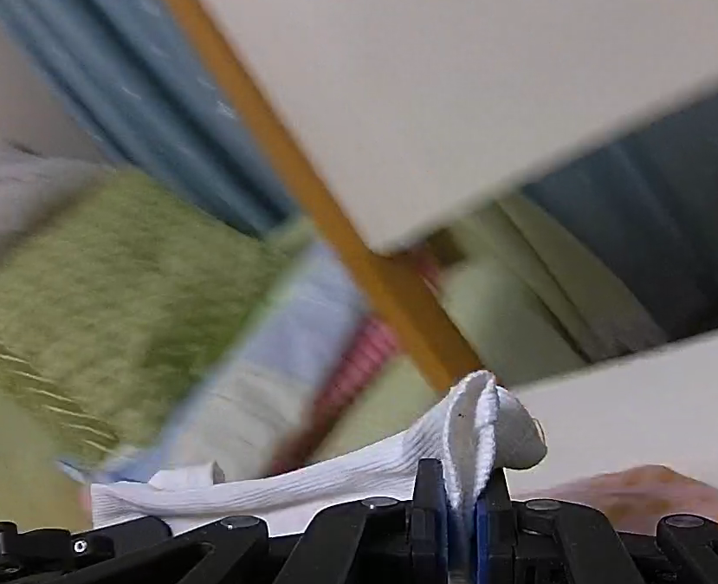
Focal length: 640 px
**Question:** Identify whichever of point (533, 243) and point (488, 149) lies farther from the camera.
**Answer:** Point (533, 243)

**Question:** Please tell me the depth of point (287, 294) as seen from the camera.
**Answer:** Approx. 720 mm

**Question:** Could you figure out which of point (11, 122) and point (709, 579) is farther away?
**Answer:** Point (11, 122)

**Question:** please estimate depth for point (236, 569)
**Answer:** Approx. 79 mm

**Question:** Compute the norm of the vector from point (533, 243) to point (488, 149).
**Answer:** Approx. 385 mm

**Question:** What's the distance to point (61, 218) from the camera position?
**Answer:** Approx. 880 mm

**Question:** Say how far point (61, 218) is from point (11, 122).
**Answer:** Approx. 577 mm

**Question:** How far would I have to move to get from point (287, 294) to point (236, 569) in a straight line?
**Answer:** Approx. 645 mm

